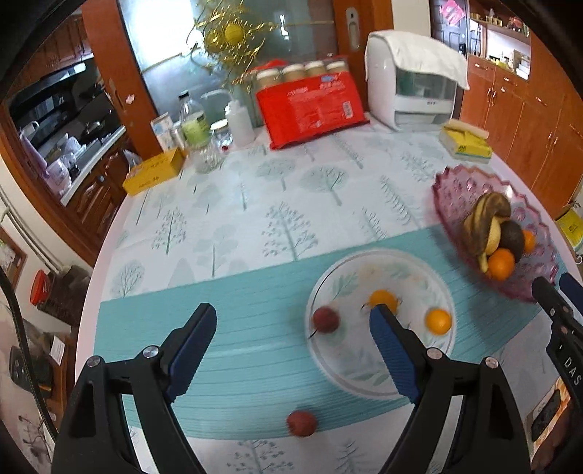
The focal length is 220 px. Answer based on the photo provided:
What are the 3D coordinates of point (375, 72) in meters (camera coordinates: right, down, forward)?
(0.231, -0.472, 0.434)

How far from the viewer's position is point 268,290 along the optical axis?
30.0cm

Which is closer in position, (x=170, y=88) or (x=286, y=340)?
(x=286, y=340)

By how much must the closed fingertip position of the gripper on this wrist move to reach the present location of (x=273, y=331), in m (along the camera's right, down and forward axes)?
(-0.020, 0.070, 0.135)

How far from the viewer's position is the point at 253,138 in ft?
1.872

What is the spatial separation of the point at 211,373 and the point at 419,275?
12.11 inches

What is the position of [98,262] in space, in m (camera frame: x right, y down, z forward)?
(-0.462, 0.037, 0.394)

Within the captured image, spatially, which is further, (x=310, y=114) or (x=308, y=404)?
(x=310, y=114)

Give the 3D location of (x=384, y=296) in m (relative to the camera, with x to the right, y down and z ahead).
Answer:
(0.110, 0.058, 0.243)

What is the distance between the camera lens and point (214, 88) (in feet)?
1.771

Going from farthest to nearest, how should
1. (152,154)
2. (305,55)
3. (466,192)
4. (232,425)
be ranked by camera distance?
(152,154)
(305,55)
(466,192)
(232,425)

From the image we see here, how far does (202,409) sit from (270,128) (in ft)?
1.817

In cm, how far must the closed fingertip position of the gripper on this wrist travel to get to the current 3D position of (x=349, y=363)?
15.4

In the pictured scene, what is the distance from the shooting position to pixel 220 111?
0.531 metres

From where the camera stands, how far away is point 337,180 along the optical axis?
41.5 centimetres

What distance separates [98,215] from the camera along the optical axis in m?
1.062

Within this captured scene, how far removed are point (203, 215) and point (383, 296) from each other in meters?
0.350

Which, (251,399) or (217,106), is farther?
(217,106)

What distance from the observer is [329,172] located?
436mm

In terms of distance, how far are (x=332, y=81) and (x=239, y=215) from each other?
1.369ft

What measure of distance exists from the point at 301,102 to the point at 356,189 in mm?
259

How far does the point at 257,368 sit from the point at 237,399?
4.8 centimetres

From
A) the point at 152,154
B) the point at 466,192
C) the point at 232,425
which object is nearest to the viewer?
the point at 232,425

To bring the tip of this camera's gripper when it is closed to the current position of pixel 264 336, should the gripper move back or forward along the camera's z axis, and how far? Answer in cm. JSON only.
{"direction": "forward", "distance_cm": 13.2}

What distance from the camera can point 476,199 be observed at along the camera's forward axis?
12.05 inches

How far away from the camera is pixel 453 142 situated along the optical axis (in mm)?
405

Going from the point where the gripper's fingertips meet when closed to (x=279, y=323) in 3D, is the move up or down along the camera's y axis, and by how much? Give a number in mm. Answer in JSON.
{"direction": "down", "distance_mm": 61}
